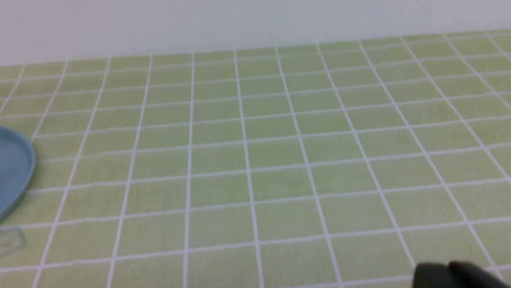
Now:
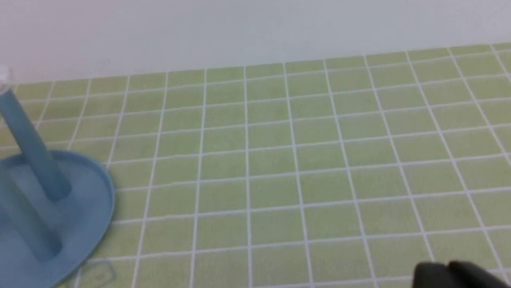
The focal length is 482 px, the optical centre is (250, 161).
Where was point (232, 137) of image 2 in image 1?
[176, 112]
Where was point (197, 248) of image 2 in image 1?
[126, 213]
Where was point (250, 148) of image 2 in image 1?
[194, 121]
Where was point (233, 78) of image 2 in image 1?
[180, 62]
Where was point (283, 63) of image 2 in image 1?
[234, 50]
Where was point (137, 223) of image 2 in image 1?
[58, 191]
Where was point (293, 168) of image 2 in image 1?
[240, 137]
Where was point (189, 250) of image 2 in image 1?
[116, 215]
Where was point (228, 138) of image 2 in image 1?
[171, 113]
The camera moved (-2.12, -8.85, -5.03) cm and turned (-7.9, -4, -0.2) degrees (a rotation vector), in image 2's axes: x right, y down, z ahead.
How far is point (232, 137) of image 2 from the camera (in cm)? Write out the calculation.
Same point in image 1: (176, 112)
Lens distortion: small
With the camera's turn undone = (176, 112) rotated by (7.9, 4, 0.2) degrees = (209, 44)
Shift in y = 44 - 137 = -93 px
Pixels from centre = 44 - 161 = -117 px
Depth = (focal length × move down - pixels from centre × move ahead) / shift = (482 × (-8.85) - (-117) × (-5.03)) / (-93) = (-4265.7 - 588.51) / (-93) = -4854.21 / (-93) = 52.2 cm
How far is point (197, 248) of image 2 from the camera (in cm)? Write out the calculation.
Same point in image 1: (126, 213)
Lens distortion: small
With the camera's turn undone = (126, 213) rotated by (7.9, 4, 0.2) degrees = (162, 146)
Shift in y = 146 - 248 = -102 px
Pixels from centre = 146 - 161 = -15 px
Depth = (focal length × move down - pixels from centre × move ahead) / shift = (482 × (-8.85) - (-15) × (-5.03)) / (-102) = (-4265.7 - 75.45) / (-102) = -4341.15 / (-102) = 42.6 cm
